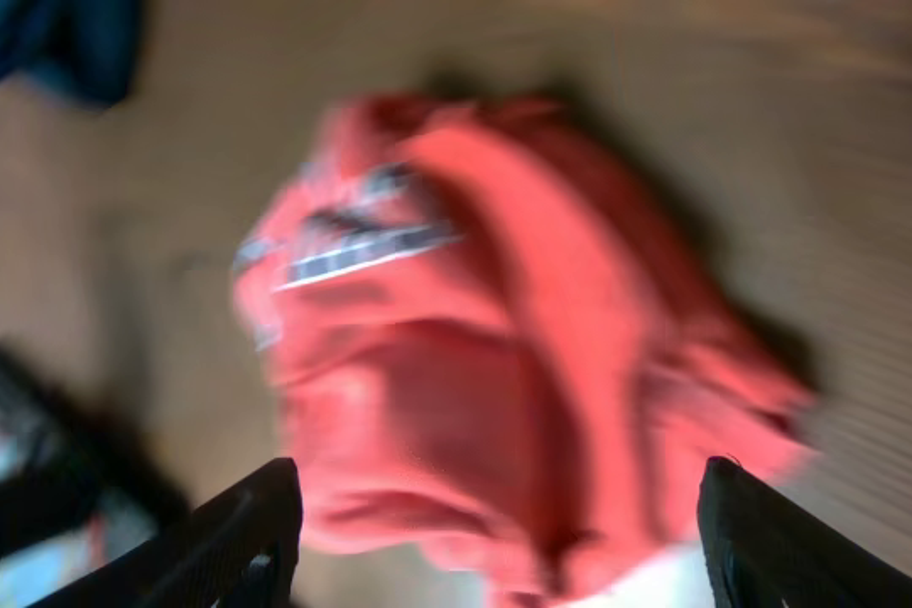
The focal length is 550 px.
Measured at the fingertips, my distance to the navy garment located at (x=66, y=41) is 0.414 metres.
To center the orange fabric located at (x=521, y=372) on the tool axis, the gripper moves 0.008 metres to the right and 0.033 metres down.
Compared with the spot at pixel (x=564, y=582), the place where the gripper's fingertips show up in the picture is higher.
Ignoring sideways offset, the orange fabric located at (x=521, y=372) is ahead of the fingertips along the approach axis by 0.095 metres.
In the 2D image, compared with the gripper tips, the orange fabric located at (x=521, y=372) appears higher.
